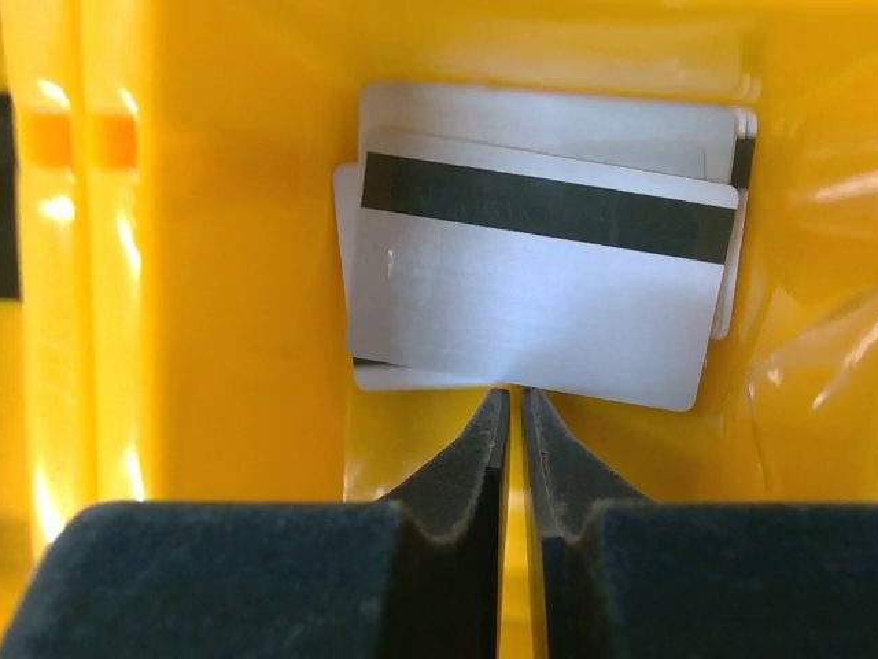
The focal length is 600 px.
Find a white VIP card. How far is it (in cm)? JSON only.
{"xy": [541, 260], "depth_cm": 14.0}
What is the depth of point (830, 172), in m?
0.114
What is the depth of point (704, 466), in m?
0.152
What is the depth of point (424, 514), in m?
0.074
